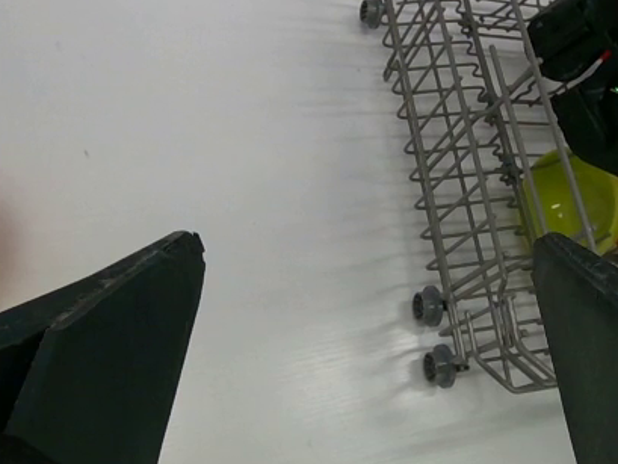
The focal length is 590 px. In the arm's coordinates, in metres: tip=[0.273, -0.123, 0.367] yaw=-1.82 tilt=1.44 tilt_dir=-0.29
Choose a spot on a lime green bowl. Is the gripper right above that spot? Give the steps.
Lime green bowl: at (602, 189)
Spot straight below the gripper: (226, 432)
Error right in the picture ≈ 0.287 m
Error up in the picture ≈ 0.197 m
Picture right, in the arm's axes = (cos(yaw), sin(yaw)) = (cos(-1.82), sin(-1.82)) = (-0.247, -0.969)
Picture up, in the arm's axes = (-sin(yaw), cos(yaw)) = (0.969, -0.247)
Move = error right * picture right + error up * picture up = 0.287 * (-0.247, -0.969) + 0.197 * (0.969, -0.247) = (0.120, -0.327) m
Target = tip + move = (0.273, -0.123) + (0.120, -0.327) = (0.393, -0.450) m
Length of the move = sqrt(0.120^2 + (-0.327)^2) = 0.348 m
Lined up (within 0.02 m)? 0.348 >= 0.02, so no
